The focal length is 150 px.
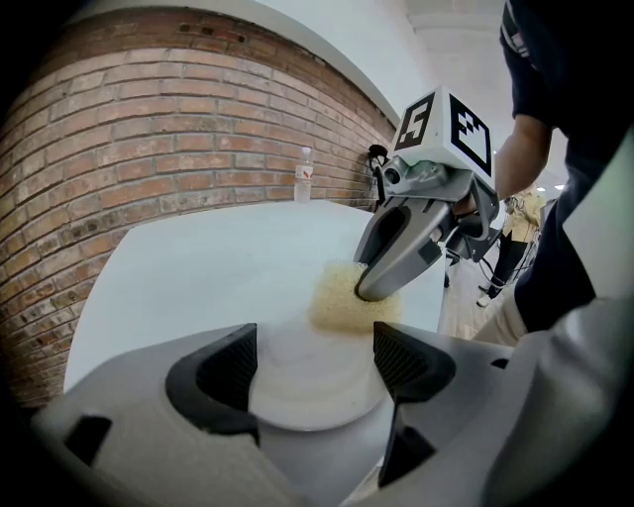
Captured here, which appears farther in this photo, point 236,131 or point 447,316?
point 447,316

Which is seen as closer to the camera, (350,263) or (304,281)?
(350,263)

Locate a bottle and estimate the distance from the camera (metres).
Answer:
(303, 178), 0.569 metres

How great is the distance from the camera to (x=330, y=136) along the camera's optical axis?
645 mm

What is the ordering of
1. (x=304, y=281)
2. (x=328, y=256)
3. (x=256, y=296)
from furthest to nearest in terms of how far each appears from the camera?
(x=328, y=256) > (x=304, y=281) > (x=256, y=296)

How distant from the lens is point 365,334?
0.398ft

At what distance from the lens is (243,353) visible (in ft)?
0.21

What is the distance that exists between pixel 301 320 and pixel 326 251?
0.15m

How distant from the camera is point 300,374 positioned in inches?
3.37

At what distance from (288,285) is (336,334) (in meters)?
0.08

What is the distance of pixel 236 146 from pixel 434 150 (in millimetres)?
556

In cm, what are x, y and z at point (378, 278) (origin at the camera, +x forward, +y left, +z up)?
(11.4, -4.9, -2.1)

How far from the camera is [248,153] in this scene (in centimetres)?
43.8

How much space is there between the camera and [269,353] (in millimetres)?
97

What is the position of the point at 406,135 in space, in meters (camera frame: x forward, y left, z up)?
(0.108, -0.084, 0.112)

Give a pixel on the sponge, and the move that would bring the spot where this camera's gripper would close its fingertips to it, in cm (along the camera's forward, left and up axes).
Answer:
[336, 303], offset (1.9, -0.8, 0.8)

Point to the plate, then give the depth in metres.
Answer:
[311, 377], 0.084 metres

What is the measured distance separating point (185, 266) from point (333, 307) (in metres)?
0.20

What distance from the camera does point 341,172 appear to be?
0.81 m

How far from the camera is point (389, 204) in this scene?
0.499ft
